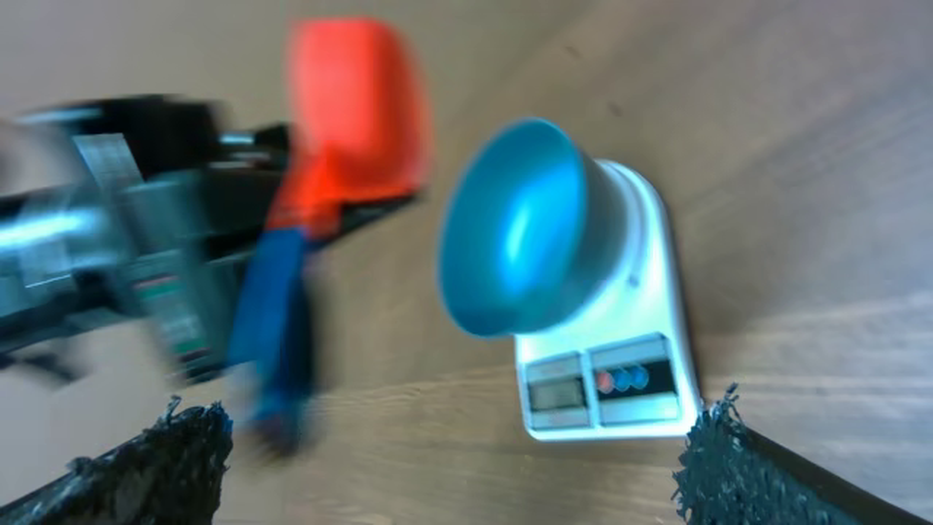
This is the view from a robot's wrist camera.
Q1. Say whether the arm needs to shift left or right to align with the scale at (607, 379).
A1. Right.

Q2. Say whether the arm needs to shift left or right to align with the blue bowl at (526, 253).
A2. Right.

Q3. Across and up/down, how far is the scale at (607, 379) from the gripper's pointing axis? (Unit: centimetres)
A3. 10.4 cm to the right, 15.0 cm down.

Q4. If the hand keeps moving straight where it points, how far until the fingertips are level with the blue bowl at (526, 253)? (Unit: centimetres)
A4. Approx. 31.3 cm.

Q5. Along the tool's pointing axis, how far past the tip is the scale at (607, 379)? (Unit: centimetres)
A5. Approx. 20.5 cm.

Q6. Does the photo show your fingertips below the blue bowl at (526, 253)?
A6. Yes.

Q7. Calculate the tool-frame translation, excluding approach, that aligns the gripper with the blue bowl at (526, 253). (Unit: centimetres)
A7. 5.5 cm to the right, 9.7 cm down.

